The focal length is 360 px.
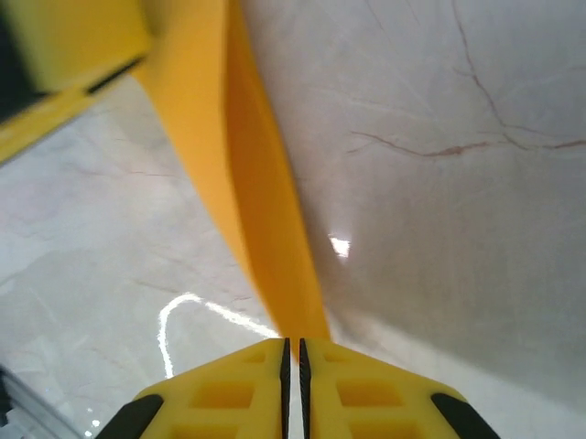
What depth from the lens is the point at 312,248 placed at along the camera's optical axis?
106 millimetres

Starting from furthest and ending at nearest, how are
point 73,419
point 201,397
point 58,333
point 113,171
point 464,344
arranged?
point 73,419 > point 58,333 > point 113,171 > point 464,344 > point 201,397

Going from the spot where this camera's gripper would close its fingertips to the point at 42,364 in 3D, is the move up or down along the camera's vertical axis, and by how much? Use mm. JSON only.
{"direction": "down", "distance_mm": 66}

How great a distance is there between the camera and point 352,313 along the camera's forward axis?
0.106m

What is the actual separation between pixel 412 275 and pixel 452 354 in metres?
0.024

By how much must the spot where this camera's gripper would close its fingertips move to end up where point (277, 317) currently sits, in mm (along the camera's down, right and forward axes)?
(-5, -5, 18)

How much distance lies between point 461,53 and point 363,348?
0.082m

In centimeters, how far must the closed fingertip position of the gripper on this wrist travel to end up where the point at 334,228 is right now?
3.6

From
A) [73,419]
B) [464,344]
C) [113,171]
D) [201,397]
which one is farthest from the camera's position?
[73,419]

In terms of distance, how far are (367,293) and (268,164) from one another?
0.149 feet

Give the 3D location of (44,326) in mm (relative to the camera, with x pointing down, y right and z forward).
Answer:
(68, -156, 227)

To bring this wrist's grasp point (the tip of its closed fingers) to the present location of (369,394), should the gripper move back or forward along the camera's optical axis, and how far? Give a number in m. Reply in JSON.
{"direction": "back", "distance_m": 0.023}

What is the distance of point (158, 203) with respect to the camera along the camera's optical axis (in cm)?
13.3

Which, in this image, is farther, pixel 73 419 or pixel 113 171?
pixel 73 419

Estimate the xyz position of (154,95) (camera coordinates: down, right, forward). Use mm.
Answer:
(-40, -43, 114)

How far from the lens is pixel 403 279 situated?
9.4cm

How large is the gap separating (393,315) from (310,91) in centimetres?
6.4

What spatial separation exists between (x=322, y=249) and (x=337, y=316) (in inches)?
0.87

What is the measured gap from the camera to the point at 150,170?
0.130m

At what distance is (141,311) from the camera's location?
0.164 meters

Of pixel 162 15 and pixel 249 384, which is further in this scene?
pixel 162 15

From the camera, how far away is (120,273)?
0.531 ft

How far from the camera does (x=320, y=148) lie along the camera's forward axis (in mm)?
94

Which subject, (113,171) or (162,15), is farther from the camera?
(113,171)

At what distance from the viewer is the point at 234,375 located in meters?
0.070

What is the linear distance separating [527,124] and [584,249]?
28 mm

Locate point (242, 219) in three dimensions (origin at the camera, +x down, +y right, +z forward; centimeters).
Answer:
(-0.1, -1.4, 11.0)
